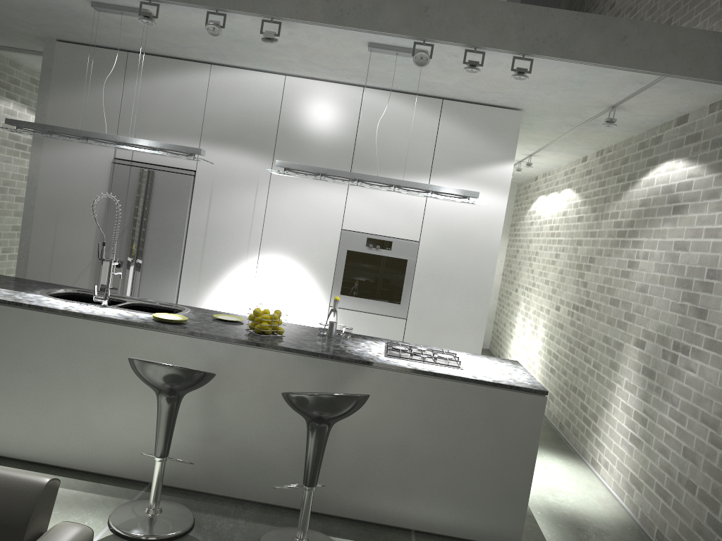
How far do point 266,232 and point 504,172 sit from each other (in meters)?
2.17

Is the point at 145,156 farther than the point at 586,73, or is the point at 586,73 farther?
the point at 145,156

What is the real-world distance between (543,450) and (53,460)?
4.09 metres

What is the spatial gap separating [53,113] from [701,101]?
531 centimetres

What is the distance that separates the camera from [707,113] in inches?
173

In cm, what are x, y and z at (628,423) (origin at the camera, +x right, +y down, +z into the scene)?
(208, 119, 486)

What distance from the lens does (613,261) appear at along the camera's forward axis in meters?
5.77

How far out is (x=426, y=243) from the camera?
5.53 metres

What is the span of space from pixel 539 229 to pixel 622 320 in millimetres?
3695

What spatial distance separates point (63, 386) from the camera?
12.5 ft

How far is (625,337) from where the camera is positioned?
5.21m

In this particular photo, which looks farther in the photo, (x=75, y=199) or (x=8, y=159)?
(x=8, y=159)

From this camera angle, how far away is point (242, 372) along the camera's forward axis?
374cm

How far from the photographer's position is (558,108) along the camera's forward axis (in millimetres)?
5225

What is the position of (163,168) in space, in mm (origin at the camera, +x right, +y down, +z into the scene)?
(-1762, -908, 5572)

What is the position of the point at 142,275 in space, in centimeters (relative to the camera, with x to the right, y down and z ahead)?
(-197, 4, 563)

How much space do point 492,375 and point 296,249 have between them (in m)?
2.37

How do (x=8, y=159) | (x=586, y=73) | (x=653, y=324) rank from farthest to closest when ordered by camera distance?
(x=8, y=159) > (x=653, y=324) > (x=586, y=73)

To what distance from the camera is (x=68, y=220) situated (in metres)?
5.68

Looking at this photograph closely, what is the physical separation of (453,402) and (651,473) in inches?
68.6

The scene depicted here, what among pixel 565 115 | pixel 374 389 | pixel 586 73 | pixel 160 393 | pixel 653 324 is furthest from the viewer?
pixel 565 115

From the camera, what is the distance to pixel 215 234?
18.4 ft

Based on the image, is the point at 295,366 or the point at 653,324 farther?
the point at 653,324
